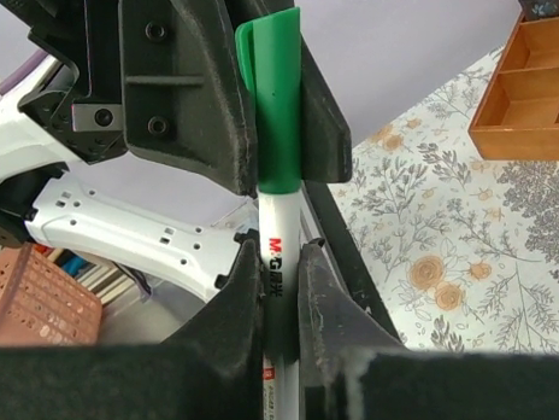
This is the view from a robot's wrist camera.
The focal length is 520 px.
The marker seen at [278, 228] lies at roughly 12 cm from the camera.
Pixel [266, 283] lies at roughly 11 cm from the camera.
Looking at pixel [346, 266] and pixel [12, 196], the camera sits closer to pixel [12, 196].
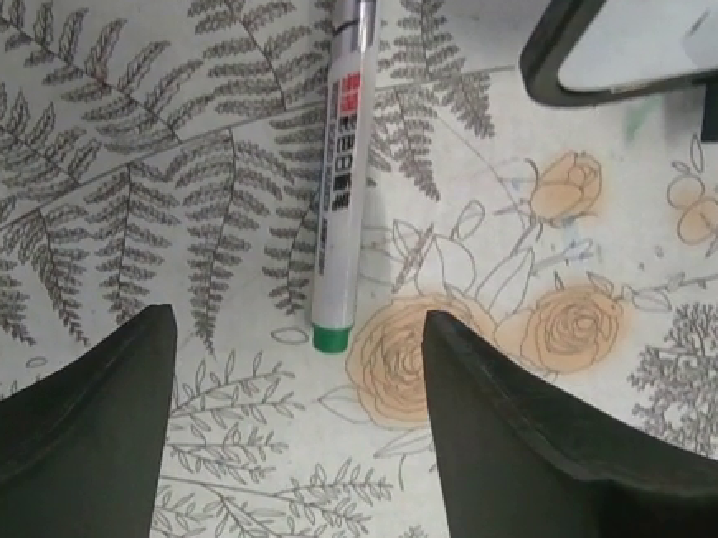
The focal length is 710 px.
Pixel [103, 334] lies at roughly 17 cm from the camera.
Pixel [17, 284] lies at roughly 16 cm from the camera.
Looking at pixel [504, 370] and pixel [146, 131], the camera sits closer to pixel [504, 370].
